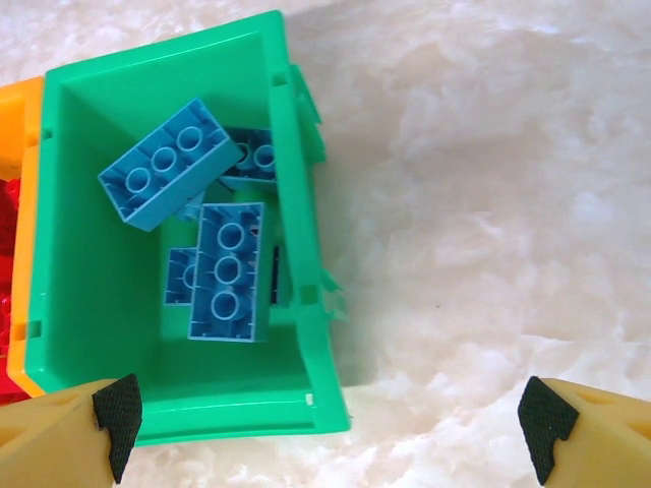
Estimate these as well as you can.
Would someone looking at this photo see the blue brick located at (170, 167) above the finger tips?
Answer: Yes.
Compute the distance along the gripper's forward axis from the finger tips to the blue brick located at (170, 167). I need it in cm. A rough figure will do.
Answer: 12 centimeters or so.
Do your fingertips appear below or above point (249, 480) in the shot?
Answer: The fingertips appear above point (249, 480) in the shot.
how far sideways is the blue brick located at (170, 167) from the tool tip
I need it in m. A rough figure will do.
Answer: It's 0.07 meters left.
